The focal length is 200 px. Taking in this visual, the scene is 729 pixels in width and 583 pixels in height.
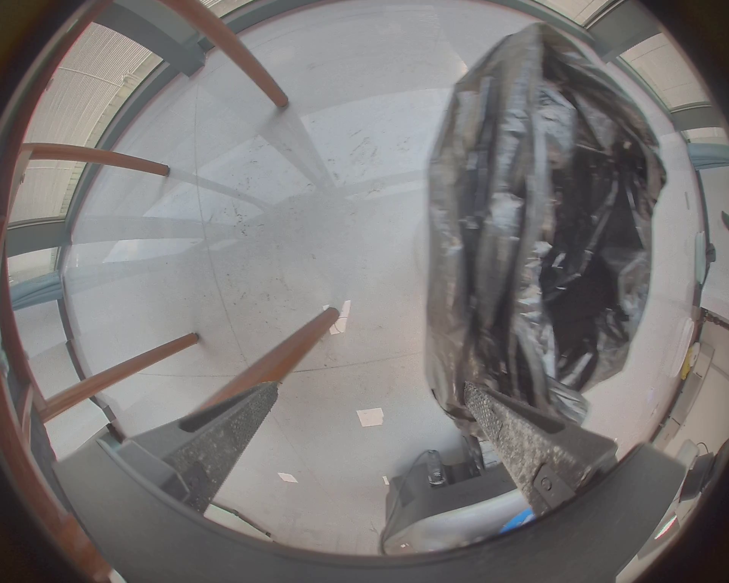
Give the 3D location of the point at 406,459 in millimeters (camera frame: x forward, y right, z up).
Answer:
(472, 122, -498)

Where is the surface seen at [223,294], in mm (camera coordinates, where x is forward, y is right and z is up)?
(410, -338, -4)

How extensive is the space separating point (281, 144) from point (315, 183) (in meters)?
0.122

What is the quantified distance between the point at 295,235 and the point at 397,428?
0.521 metres

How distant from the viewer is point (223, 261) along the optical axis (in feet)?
1.288

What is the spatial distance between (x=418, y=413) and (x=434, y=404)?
4.5 centimetres

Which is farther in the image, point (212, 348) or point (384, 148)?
point (212, 348)

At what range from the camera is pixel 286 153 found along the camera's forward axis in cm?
33.5

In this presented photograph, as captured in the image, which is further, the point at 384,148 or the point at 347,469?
the point at 347,469

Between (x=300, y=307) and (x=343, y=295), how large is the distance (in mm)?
96

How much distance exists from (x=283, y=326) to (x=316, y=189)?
0.295 meters

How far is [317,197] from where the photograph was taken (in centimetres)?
35.3

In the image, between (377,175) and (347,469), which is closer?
(377,175)

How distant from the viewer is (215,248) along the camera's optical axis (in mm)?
387

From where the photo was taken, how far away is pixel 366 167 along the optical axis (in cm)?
33.3

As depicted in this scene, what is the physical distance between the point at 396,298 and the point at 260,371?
0.940 ft

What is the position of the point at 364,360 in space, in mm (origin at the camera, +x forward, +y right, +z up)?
(414, -1, -147)

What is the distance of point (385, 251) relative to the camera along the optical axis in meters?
0.367

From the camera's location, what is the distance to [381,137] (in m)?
0.316

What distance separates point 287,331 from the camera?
41.6 centimetres

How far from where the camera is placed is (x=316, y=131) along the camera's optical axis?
0.321 metres
